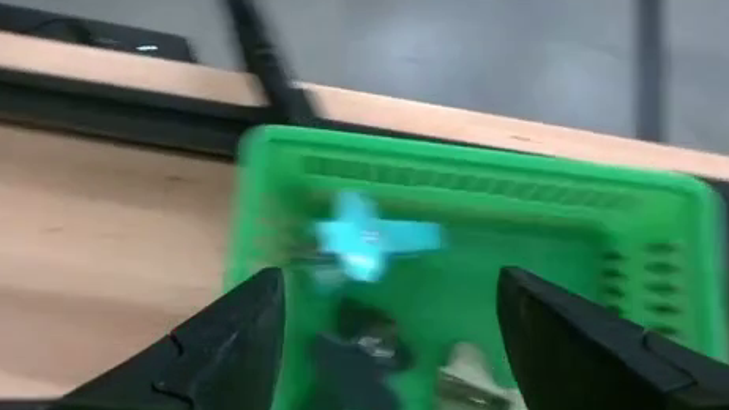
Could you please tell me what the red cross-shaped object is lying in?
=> The cross-shaped object is actually light blue, and it is lying in the green basket.
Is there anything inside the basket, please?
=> Yes, there are several objects inside the basket.
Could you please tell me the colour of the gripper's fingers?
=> Black
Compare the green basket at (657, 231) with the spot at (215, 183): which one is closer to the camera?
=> the green basket at (657, 231)
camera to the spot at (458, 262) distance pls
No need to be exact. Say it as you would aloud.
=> twenty-one centimetres
